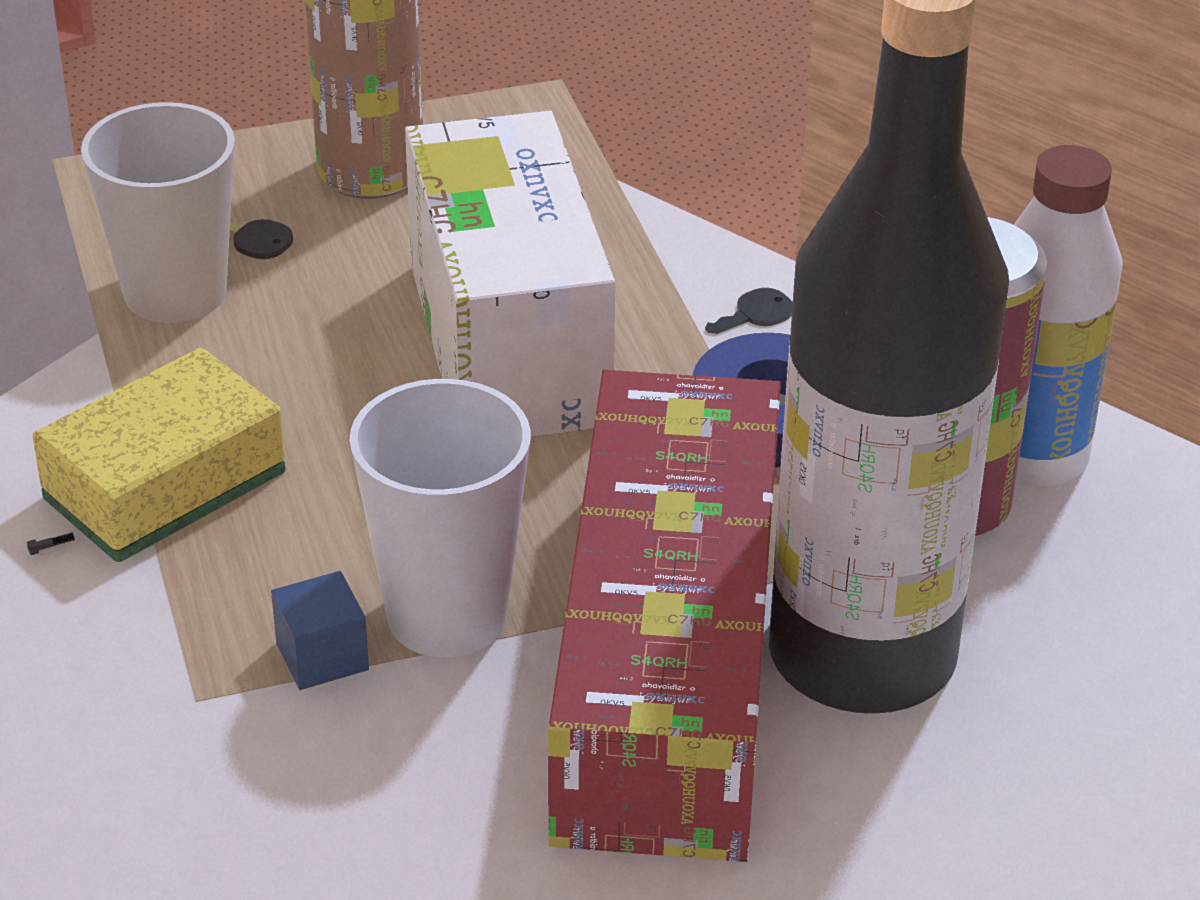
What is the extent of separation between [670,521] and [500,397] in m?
0.08

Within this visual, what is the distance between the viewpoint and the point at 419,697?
1.04 metres

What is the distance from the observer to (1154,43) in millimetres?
1503

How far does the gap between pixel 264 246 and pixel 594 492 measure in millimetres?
297

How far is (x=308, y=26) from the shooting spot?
124.9 centimetres

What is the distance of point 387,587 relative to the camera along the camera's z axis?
104.0 centimetres

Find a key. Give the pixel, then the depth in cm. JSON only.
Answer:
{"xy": [261, 238], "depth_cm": 126.5}

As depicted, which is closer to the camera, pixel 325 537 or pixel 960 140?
pixel 960 140

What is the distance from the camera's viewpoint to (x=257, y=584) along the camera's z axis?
3.564ft

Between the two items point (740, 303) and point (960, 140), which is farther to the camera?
point (740, 303)

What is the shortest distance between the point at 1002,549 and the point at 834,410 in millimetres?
191

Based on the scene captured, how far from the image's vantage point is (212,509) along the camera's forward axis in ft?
3.67

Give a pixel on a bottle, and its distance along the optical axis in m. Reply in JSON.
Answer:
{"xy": [1069, 312], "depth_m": 1.078}

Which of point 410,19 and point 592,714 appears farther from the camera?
point 410,19

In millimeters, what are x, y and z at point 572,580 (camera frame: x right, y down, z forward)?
(-10, 49, 997)

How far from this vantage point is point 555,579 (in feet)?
3.58

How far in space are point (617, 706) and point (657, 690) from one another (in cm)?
1.7

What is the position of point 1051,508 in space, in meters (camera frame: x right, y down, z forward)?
(0.192, 0.025, 1.128)

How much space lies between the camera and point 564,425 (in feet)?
3.80
